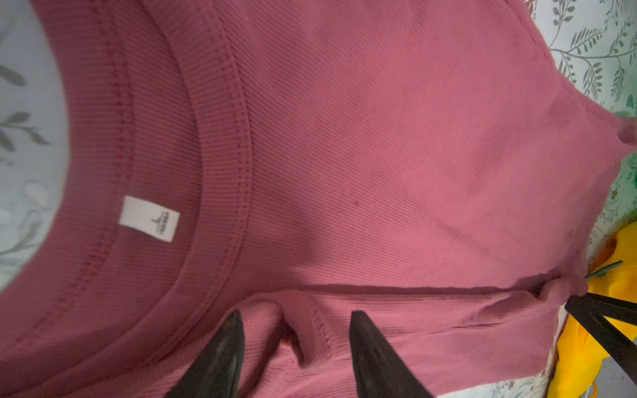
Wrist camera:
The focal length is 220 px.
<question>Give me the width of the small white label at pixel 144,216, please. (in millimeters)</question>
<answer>11</answer>
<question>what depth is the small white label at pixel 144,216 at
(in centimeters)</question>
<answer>8.7</answer>
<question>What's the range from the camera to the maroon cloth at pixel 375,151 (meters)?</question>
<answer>0.111</answer>
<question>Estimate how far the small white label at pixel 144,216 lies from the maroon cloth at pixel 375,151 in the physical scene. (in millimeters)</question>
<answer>104</answer>
